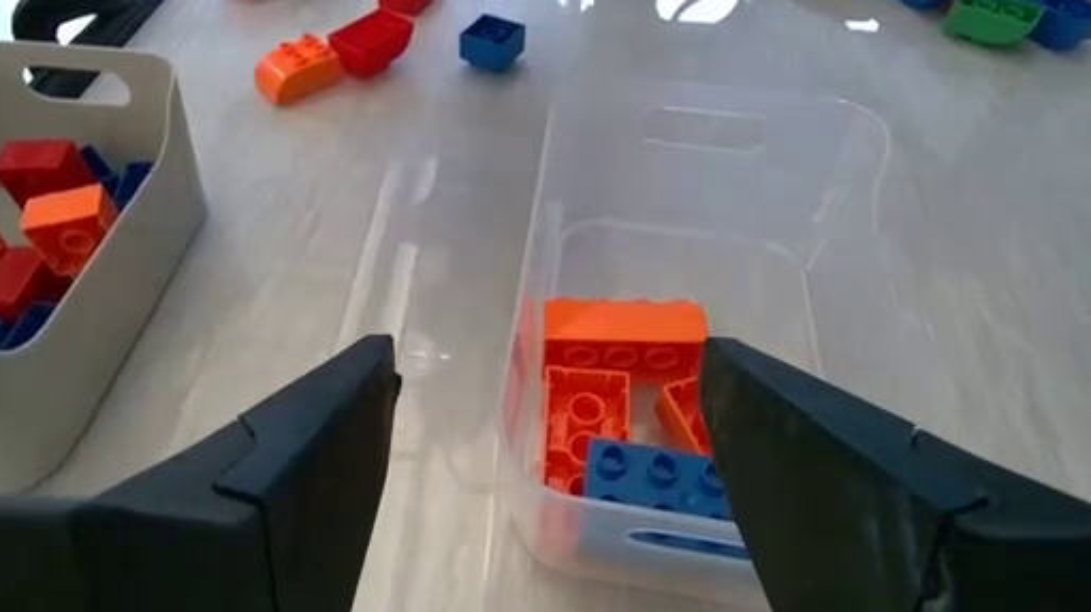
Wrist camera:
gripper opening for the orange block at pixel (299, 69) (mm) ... 37
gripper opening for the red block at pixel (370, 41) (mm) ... 38
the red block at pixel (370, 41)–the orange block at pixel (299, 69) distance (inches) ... 1.9
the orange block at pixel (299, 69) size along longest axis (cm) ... 5.2
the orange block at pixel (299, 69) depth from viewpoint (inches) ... 16.8
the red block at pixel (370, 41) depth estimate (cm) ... 44.3
